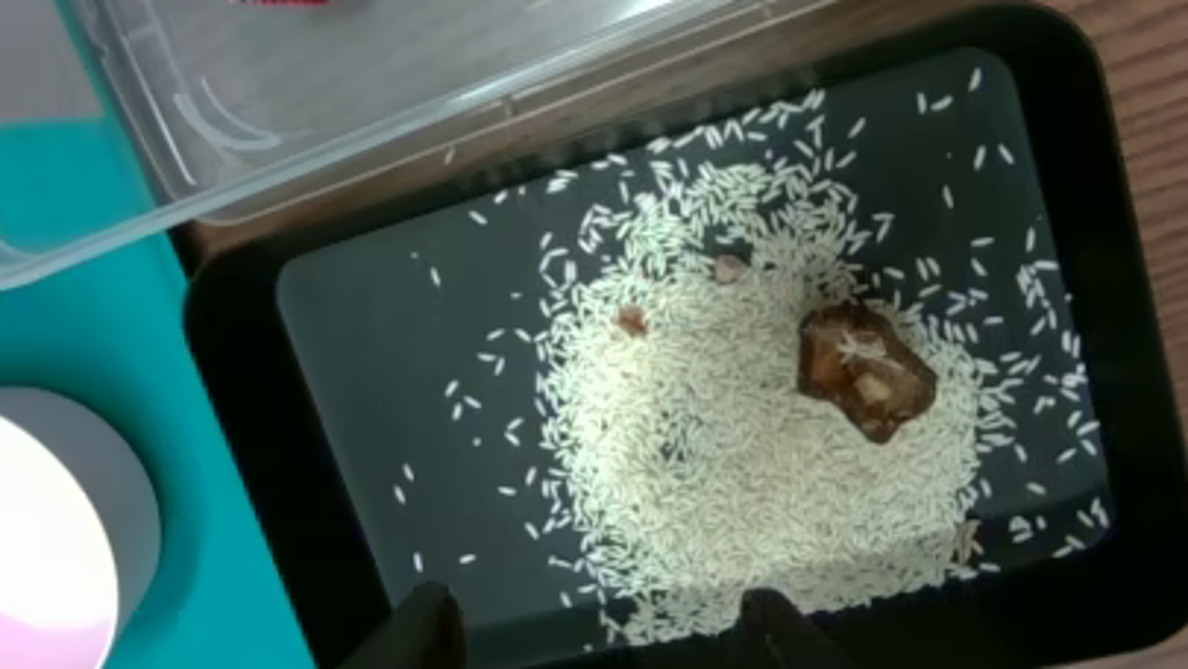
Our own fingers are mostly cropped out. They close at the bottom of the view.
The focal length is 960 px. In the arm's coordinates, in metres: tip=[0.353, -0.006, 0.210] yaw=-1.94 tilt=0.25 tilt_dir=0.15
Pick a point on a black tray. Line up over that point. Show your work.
Black tray: pixel (1130, 532)
Where the gripper would land: (682, 257)
Gap right in the picture ~ 0.142 m
Gap up in the picture ~ -0.082 m
Picture right, in the arm's axes = (cos(yaw), sin(yaw)) = (cos(-1.94), sin(-1.94)) = (-0.361, -0.933)
Picture up, in the arm's axes = (-sin(yaw), cos(yaw)) = (0.933, -0.361)
Move = gap right * picture right + gap up * picture up = 0.142 * (-0.361, -0.933) + (-0.082) * (0.933, -0.361) = (-0.128, -0.103) m
Goal = tip + move = (0.353, -0.006) + (-0.128, -0.103) = (0.225, -0.109) m
Length of the move = sqrt((-0.128)**2 + (-0.103)**2) = 0.164 m
Lined up already (within 0.02 m)? 0.164 >= 0.02, so no
